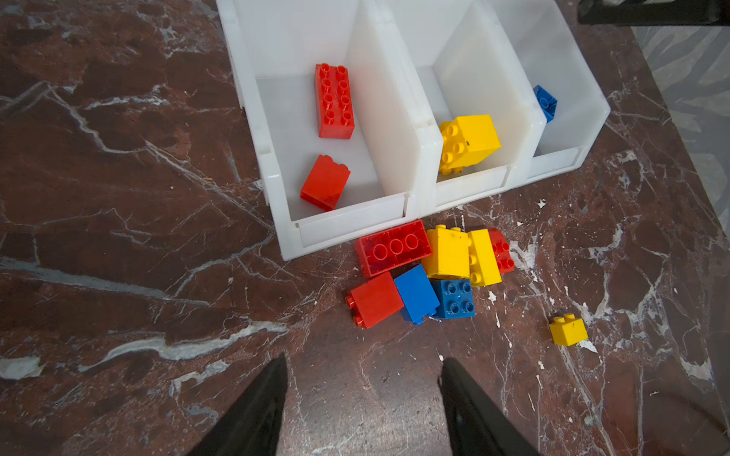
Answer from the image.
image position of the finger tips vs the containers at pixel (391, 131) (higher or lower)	lower
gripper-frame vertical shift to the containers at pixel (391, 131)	up 5.7 centimetres
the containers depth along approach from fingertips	16.7 centimetres
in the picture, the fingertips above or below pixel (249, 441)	above
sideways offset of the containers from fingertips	right 2.6 centimetres
